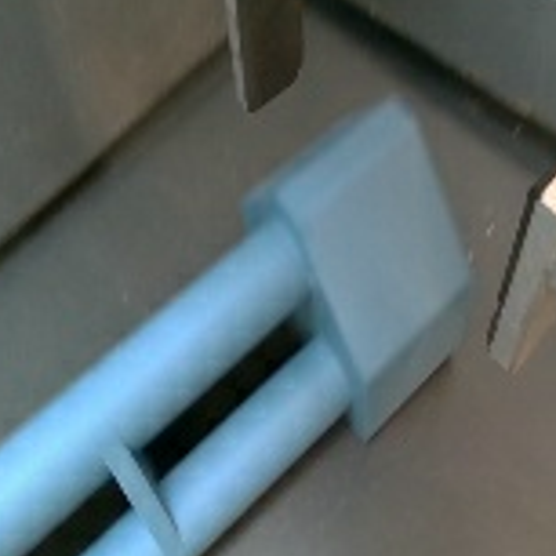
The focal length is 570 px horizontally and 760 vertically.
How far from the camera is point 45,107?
0.728 feet

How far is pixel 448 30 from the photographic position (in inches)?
9.36

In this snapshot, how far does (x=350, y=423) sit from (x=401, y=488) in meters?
0.022

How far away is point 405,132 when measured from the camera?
150 millimetres

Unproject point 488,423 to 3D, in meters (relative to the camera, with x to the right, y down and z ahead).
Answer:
(0.067, 0.035, 0.174)

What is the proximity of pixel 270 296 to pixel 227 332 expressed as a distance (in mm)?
13

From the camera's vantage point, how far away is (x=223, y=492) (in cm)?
15.2

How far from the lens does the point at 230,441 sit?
6.12 inches

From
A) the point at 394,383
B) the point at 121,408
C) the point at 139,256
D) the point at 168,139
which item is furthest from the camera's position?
the point at 168,139

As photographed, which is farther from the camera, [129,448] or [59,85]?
[59,85]

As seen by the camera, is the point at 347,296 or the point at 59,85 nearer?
the point at 347,296

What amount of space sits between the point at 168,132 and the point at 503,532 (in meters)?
0.174

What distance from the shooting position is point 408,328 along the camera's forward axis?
0.153 metres

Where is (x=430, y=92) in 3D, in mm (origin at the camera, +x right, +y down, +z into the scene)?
(67, -61, 246)

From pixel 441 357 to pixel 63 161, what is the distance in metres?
0.150

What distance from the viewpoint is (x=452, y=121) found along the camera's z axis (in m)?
0.237

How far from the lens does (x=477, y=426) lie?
17.4cm

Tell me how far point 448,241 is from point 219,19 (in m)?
0.145

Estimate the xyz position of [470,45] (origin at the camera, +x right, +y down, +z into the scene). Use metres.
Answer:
(0.081, -0.073, 0.233)

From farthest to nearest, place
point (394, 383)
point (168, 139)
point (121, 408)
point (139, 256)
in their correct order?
point (168, 139)
point (139, 256)
point (394, 383)
point (121, 408)

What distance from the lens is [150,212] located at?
22.7 centimetres

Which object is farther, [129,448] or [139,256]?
[139,256]

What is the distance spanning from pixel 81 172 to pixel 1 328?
0.053 m
